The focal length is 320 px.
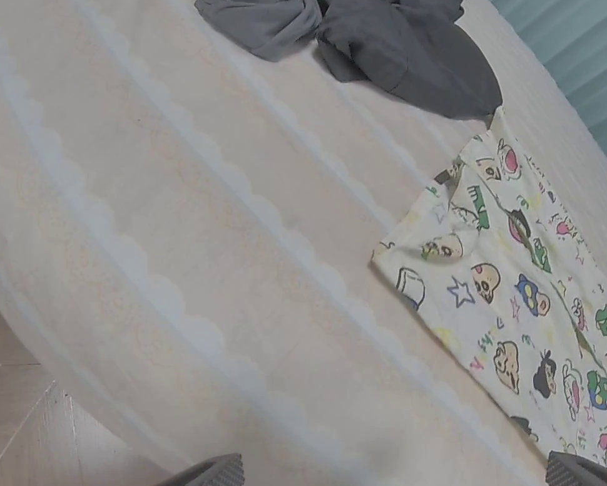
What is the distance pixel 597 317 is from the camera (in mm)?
344

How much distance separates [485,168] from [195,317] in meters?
0.34

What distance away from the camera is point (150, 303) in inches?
6.44

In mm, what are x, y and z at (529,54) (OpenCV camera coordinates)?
(733, -709, 896)

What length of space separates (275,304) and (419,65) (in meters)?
0.28

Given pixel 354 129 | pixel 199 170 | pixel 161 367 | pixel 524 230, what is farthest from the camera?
pixel 524 230

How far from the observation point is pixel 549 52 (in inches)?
43.14

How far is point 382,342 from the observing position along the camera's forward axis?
0.652ft

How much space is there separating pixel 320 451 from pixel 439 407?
0.09 m

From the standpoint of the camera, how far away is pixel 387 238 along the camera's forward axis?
0.24 m

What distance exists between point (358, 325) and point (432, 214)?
124 millimetres

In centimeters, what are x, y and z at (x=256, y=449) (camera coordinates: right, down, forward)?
(-3.0, 10.7, 15.5)

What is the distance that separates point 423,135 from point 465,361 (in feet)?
0.77

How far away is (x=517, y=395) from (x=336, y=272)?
0.19 meters

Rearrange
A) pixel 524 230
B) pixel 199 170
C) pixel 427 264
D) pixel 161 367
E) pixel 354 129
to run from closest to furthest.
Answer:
pixel 161 367 → pixel 199 170 → pixel 427 264 → pixel 354 129 → pixel 524 230

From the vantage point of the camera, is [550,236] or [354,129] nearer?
[354,129]

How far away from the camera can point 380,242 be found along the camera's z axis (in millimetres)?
236

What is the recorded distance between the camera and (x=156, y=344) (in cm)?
15.9

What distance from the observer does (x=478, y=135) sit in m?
0.37

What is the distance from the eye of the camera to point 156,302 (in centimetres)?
16.5

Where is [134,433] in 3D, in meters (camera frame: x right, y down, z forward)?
(-0.098, 0.097, 0.156)

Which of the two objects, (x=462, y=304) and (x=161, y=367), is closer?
(x=161, y=367)

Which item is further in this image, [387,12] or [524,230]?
[524,230]
